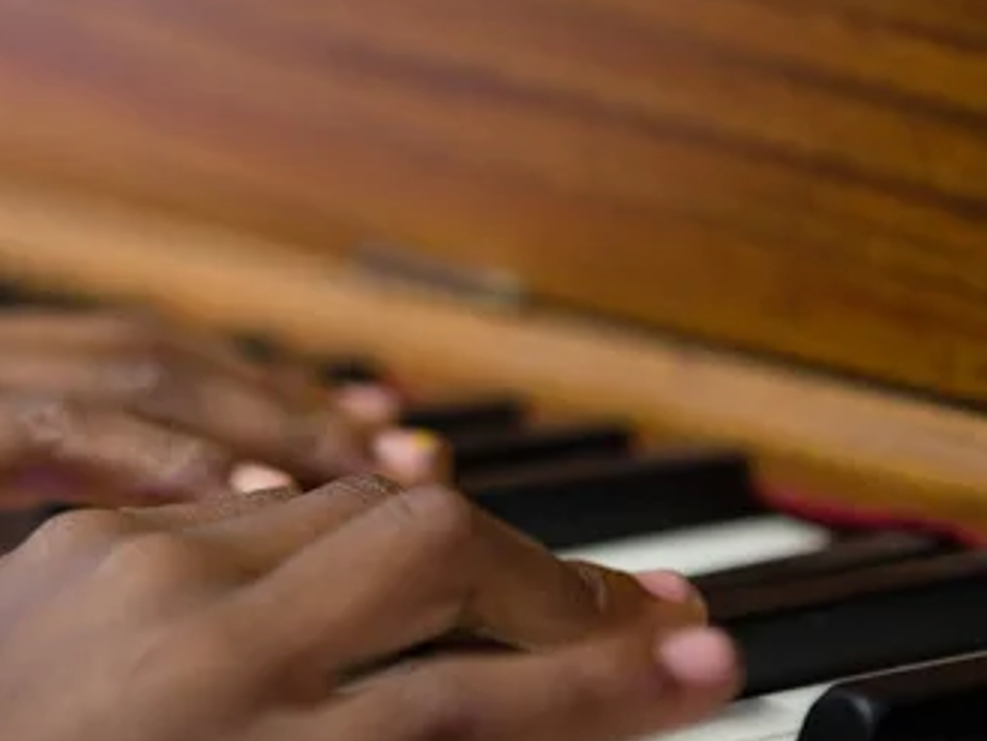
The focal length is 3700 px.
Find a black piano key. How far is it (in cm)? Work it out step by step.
Position in the image: (619, 496)
Endpoints: (475, 502), (751, 487)
Size in the image = sqrt((751 - 475)^2 + (502 - 487)^2) = 276 px
Real size ≈ 5.5 cm
Depth = focal length * real size / size in the image = 3700 * 5.5 / 276 = 73.7 cm
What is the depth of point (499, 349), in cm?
85.3
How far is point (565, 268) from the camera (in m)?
0.858
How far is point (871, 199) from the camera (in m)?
0.783
